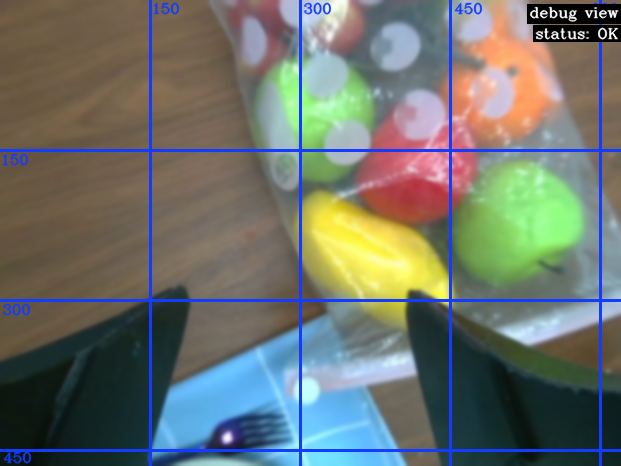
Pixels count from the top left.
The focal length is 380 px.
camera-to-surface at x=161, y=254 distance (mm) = 283
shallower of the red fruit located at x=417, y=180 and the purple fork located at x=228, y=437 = red fruit
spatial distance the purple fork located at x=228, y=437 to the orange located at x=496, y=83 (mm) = 281
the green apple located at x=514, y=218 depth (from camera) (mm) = 214
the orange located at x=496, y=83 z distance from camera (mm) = 194
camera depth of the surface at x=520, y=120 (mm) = 201
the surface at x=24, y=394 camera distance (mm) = 62
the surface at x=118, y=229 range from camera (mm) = 284
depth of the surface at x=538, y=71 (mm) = 200
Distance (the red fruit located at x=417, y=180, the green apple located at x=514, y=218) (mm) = 63
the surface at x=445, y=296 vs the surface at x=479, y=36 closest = surface at x=479, y=36
